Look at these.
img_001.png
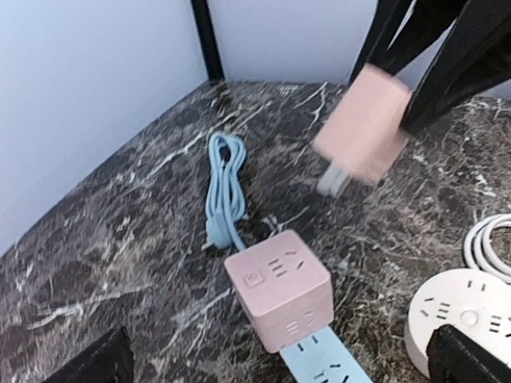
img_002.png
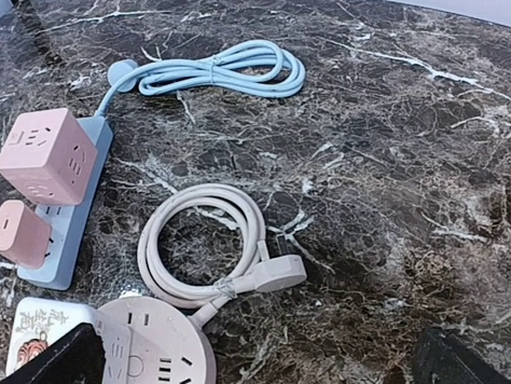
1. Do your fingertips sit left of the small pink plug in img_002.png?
nope
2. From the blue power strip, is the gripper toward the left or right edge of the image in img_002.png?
right
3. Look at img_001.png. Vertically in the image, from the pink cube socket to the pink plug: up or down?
up
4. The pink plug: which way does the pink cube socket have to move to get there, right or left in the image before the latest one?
right
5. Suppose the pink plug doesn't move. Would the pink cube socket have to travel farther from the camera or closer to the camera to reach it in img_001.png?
closer
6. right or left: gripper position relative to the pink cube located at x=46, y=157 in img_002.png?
right
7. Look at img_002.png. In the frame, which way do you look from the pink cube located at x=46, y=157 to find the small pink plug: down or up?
down
